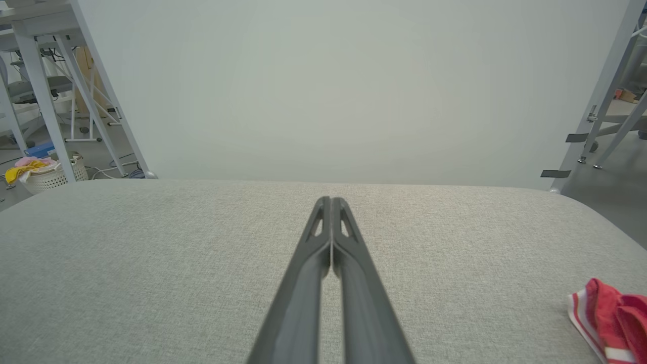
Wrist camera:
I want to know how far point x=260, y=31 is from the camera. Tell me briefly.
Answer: It's roughly 53 centimeters from the lens.
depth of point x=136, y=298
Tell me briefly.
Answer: About 25 centimeters from the camera.
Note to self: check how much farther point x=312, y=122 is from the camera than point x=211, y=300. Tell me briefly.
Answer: 38 centimeters behind.
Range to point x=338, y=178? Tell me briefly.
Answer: Looks like 70 centimeters.
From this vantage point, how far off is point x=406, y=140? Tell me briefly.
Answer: The depth is 61 centimeters.
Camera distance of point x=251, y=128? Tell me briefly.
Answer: 66 centimeters.
